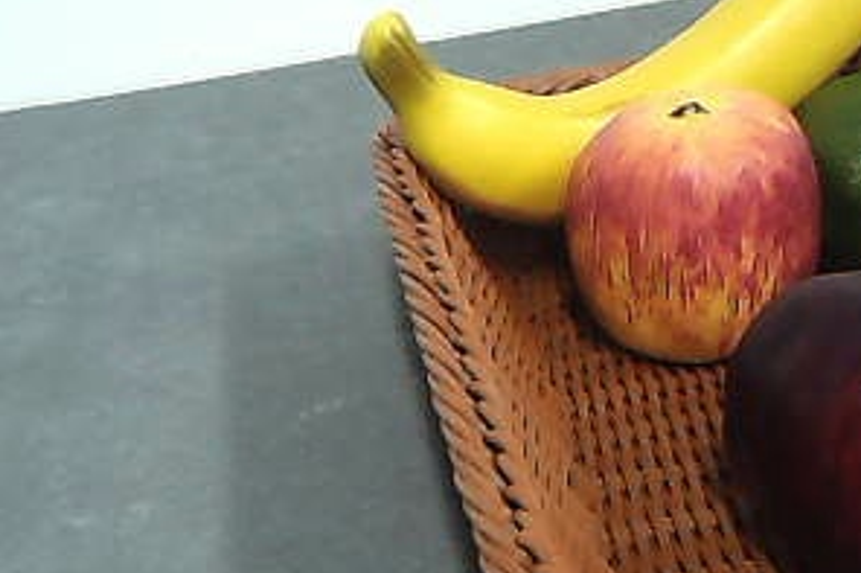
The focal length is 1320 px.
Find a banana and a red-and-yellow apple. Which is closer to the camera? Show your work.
Banana: at (498, 146), depth ≈ 39.3 cm
Red-and-yellow apple: at (690, 193), depth ≈ 34.3 cm
Compare the depths: 34.3 < 39.3
Closer: red-and-yellow apple
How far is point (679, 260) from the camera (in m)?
0.35
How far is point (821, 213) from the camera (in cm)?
36.6
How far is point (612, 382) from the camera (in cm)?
37.6
